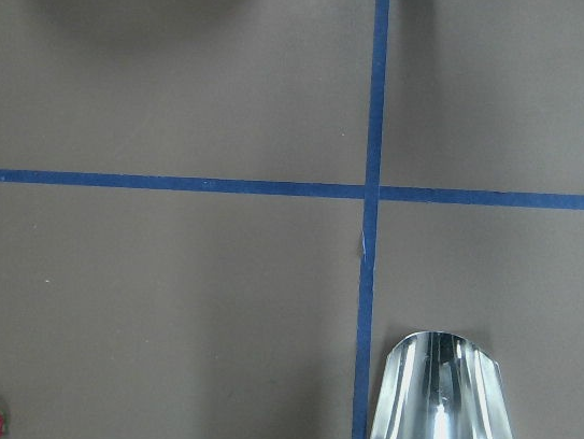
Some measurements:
1. Depth reading at point column 329, row 87?
A: 36.3 cm
B: 71.1 cm
A: 36.3 cm
2. Depth reading at point column 89, row 22?
A: 39.3 cm
B: 57.7 cm
A: 39.3 cm
3. Depth reading at point column 478, row 182?
A: 150.9 cm
B: 16.4 cm
C: 72.1 cm
D: 34.4 cm
D: 34.4 cm
